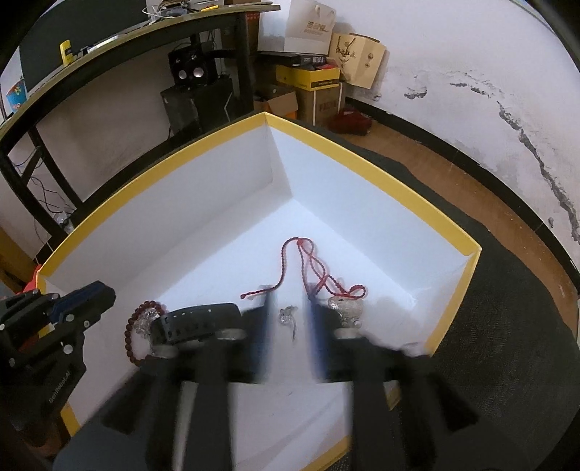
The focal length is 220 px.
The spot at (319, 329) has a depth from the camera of eighty-four millimetres.
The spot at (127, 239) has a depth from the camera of one hundred eighty-three millimetres.
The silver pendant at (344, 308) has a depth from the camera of one hundred ninety-six millimetres.
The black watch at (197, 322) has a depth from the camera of one hundred forty-one millimetres.
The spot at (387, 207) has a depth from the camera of one hundred sixty-seven millimetres.
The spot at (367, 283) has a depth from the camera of two hundred twelve millimetres.
